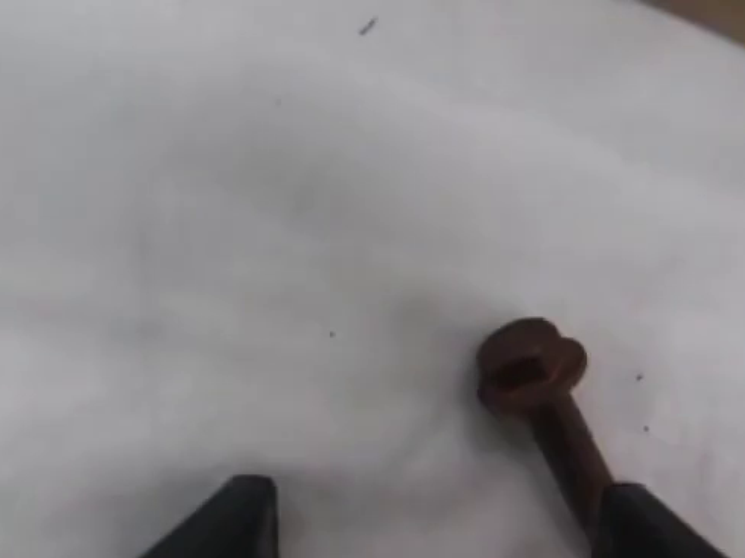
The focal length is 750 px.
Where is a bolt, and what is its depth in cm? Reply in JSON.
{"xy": [529, 365], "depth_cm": 13.7}
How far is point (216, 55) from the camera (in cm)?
12.0
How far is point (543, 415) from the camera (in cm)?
14.2
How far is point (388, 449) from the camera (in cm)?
13.7
